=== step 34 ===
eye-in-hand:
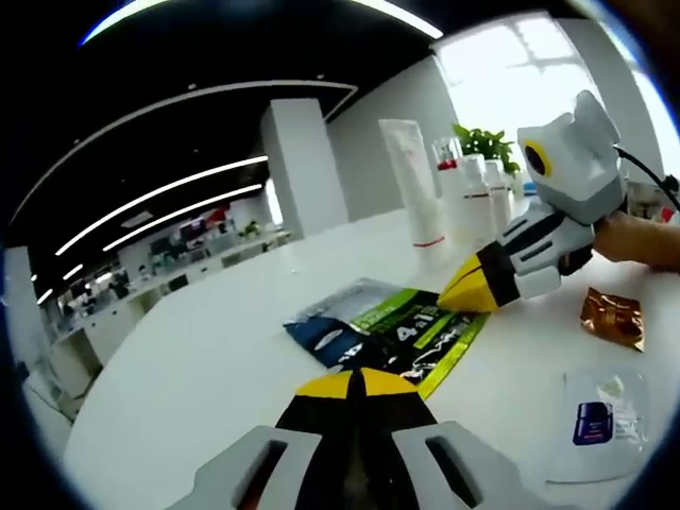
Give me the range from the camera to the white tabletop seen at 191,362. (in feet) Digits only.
0.6
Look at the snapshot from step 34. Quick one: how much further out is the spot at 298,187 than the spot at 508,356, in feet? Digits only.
8.3
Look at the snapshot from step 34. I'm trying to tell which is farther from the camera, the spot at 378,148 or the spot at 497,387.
spot at 378,148
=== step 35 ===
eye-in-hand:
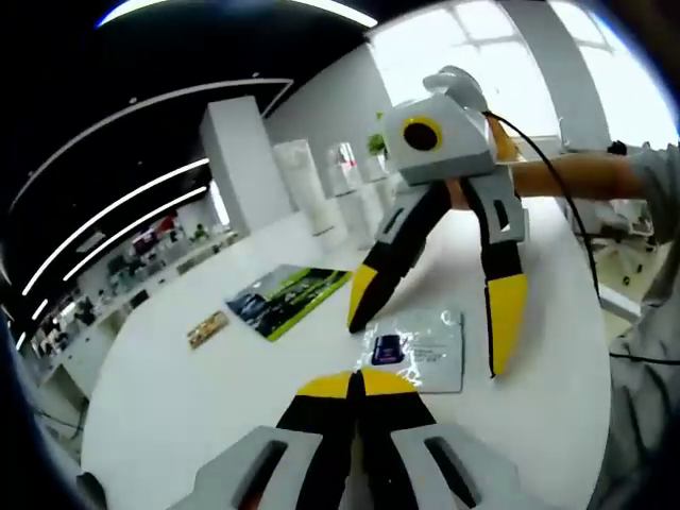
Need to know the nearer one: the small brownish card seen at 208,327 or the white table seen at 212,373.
white table
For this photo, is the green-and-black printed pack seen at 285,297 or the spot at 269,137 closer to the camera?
green-and-black printed pack seen at 285,297
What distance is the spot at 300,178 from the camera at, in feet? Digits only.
1.0
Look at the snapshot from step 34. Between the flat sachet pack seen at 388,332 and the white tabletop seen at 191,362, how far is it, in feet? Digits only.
0.7
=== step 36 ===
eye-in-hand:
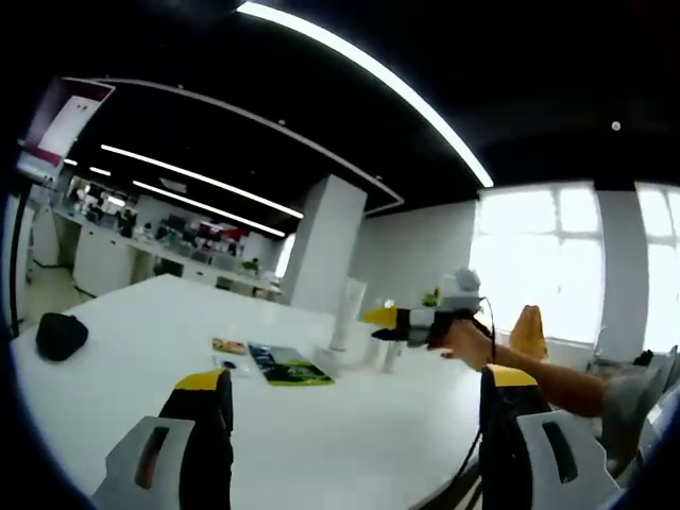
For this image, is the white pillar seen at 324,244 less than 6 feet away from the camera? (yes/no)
no
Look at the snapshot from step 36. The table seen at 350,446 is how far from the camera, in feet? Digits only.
0.6
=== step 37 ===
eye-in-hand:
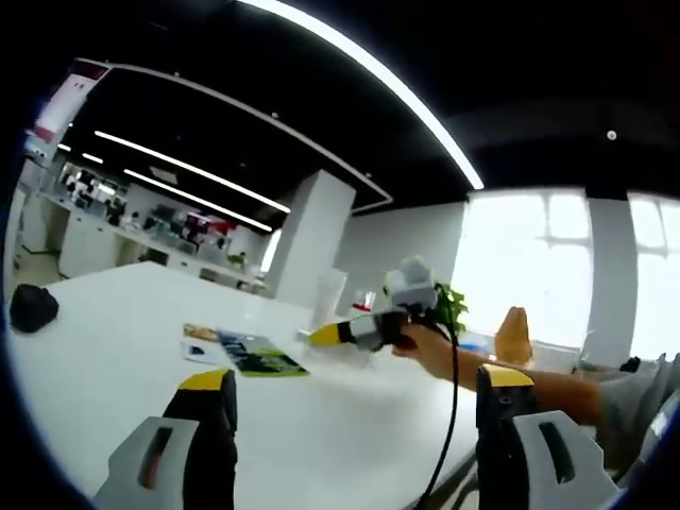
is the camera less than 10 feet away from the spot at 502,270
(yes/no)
yes
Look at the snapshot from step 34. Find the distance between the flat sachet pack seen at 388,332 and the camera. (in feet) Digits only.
0.5
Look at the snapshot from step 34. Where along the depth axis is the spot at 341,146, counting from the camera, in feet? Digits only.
11.4
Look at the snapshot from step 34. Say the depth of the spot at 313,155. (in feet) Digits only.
8.9
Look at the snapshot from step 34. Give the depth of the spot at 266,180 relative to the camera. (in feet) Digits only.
15.1
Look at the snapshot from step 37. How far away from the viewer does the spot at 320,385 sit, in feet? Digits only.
1.0
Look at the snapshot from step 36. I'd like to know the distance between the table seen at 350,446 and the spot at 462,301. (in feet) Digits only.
0.8
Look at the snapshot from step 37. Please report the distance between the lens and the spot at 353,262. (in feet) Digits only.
13.4
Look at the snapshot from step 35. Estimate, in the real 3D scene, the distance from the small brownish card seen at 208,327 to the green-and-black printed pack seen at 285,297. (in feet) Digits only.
0.4
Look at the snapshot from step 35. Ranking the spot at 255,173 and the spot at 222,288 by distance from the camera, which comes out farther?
spot at 255,173
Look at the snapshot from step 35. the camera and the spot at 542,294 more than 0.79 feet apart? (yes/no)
no
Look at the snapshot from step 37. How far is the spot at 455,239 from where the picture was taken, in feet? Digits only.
8.9
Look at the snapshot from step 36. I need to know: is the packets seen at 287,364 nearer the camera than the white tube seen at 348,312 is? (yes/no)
yes
